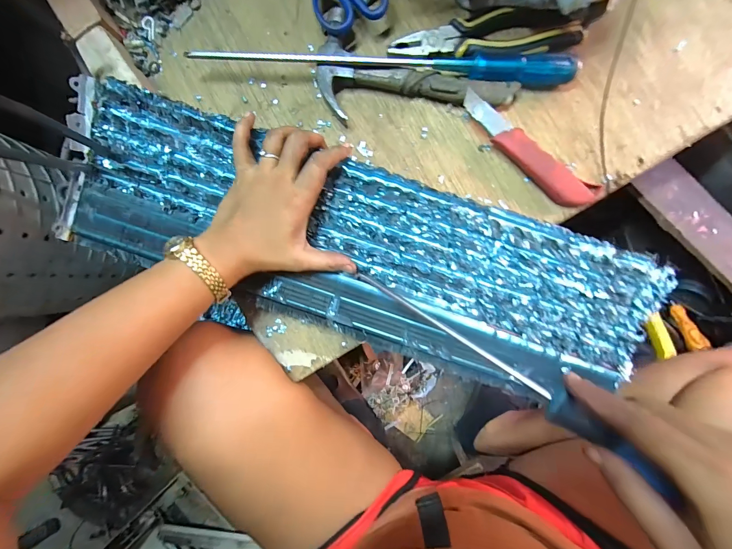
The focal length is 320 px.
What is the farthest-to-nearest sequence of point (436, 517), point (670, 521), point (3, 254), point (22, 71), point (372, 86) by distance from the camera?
point (22, 71)
point (3, 254)
point (372, 86)
point (436, 517)
point (670, 521)

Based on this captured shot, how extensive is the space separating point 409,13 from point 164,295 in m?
0.369

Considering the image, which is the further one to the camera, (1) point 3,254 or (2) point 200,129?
(1) point 3,254

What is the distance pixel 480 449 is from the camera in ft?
1.809

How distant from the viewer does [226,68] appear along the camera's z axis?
0.359m

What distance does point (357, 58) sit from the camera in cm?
33.3

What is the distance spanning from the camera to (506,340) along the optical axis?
12.87 inches

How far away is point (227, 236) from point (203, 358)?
11.9cm

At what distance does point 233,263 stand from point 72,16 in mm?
321

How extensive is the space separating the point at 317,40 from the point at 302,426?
41.4cm

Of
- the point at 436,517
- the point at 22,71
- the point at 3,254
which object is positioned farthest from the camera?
the point at 22,71

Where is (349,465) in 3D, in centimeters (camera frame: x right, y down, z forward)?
(-1.8, 21.2, 36.1)

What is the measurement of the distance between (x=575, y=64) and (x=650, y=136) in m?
0.110

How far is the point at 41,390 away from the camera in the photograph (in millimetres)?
186

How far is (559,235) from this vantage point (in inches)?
12.22

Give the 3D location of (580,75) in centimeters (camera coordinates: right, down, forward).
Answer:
(22.2, -20.6, 33.6)

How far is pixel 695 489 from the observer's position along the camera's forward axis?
155mm

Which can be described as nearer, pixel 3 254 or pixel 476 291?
pixel 476 291

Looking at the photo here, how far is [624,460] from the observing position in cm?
19.5

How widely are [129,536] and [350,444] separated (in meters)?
0.624

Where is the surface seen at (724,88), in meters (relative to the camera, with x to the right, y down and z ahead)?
(0.355, -0.184, 0.321)

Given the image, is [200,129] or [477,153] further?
[477,153]

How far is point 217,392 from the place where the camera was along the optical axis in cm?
30.7
